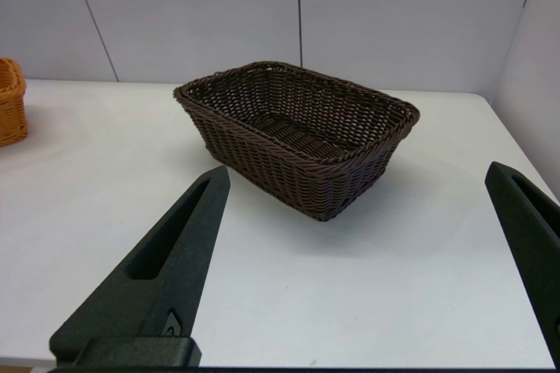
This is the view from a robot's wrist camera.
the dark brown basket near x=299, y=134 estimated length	0.29 meters
